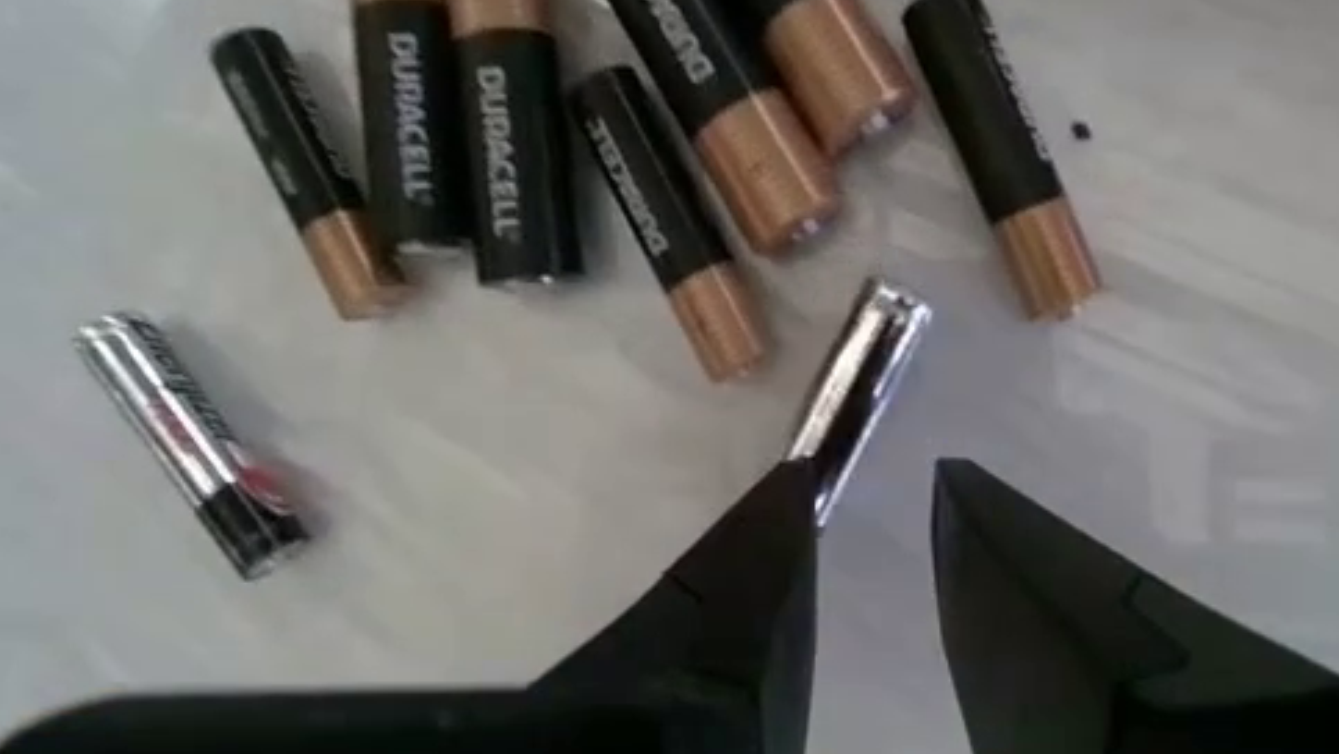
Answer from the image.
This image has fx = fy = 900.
(1) Where along the depth axis is the battery at column 228, row 486, counting from the camera? A rough figure will do. Answer in a sentence.
Solution: Relative to the camera, the battery at column 228, row 486 sits at a depth of 5 in.
